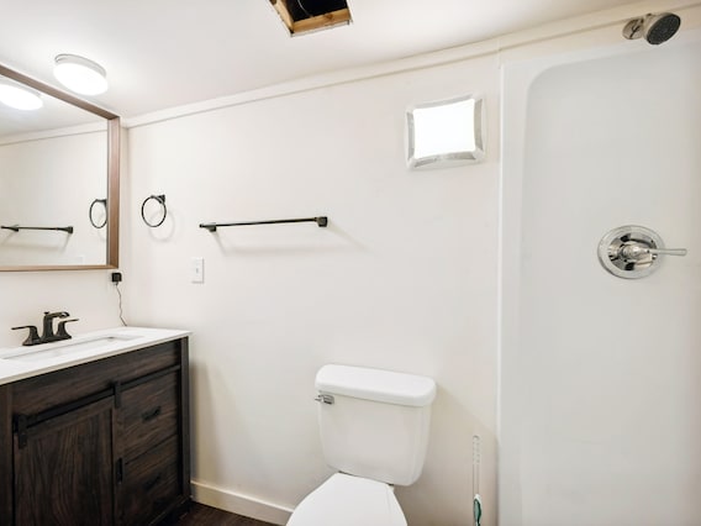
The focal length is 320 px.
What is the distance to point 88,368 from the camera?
118 centimetres

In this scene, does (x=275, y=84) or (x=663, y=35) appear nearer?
(x=663, y=35)

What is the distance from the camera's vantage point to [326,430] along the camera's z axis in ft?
4.19

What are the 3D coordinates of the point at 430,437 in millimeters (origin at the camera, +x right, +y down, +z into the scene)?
(320, 713, 1341)

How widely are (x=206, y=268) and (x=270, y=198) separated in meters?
0.52

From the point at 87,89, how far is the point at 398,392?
182 centimetres

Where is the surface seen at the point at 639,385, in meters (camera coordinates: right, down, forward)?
(0.98, 0.42, 1.16)

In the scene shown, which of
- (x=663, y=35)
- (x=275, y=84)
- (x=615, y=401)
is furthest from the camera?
(x=275, y=84)

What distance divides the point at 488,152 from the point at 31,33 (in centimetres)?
176

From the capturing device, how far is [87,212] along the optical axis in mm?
1640

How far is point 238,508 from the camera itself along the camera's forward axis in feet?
5.23

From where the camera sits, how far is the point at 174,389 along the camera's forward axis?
5.13 ft

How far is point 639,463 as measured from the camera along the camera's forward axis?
1.15 meters

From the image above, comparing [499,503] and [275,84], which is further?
[275,84]

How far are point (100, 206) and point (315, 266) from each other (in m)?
1.25

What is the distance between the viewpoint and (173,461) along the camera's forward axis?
1544mm

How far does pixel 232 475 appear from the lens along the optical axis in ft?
5.34

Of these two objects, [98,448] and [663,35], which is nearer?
[663,35]

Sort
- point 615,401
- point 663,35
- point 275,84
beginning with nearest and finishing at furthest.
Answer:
point 663,35 < point 615,401 < point 275,84

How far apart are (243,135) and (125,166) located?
31.7 inches

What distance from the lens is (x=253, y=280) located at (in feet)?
5.23

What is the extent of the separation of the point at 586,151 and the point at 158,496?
2272 mm

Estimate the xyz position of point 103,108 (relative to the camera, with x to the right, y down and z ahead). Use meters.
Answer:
(-1.34, -0.84, 1.68)
